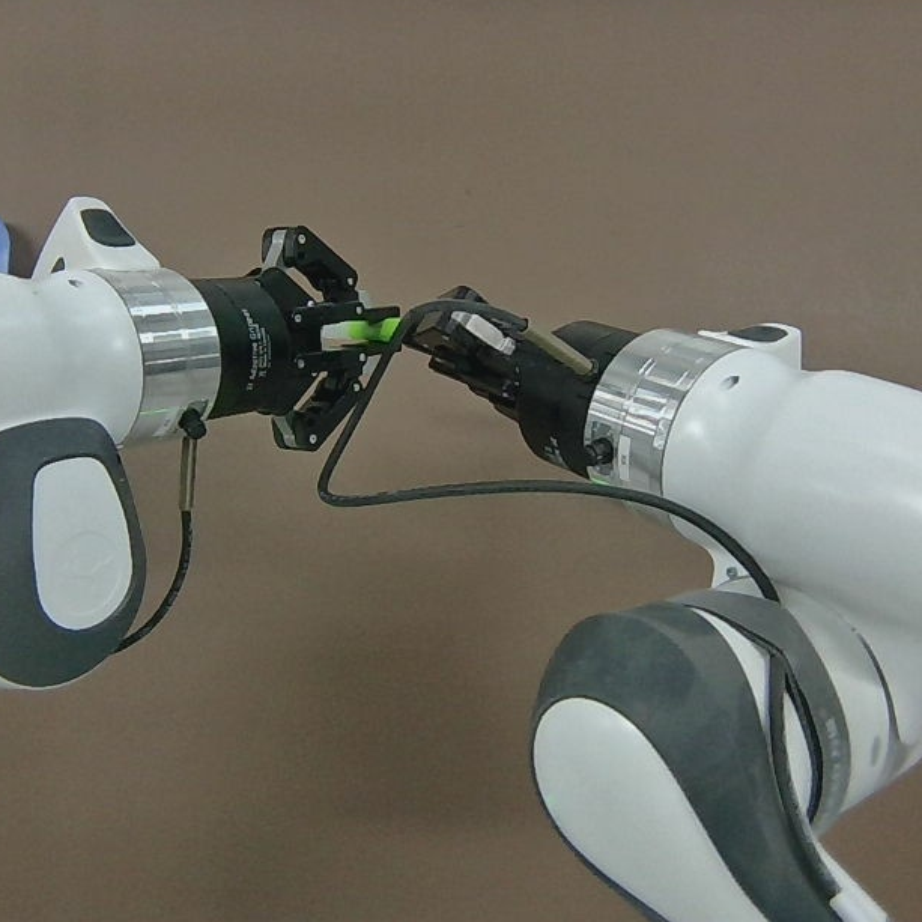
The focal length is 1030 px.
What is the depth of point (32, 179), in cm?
89.7
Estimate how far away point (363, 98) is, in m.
0.93
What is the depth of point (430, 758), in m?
0.83
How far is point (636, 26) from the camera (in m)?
0.93
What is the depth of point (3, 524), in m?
0.41
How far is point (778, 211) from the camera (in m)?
0.90
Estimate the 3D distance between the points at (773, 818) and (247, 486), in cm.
60.6
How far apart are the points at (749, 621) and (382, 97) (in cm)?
66.9
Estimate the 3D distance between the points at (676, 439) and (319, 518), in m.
0.49
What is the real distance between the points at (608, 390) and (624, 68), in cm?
55.7
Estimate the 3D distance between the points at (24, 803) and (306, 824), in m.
0.23
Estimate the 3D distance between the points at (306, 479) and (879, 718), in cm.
56.2
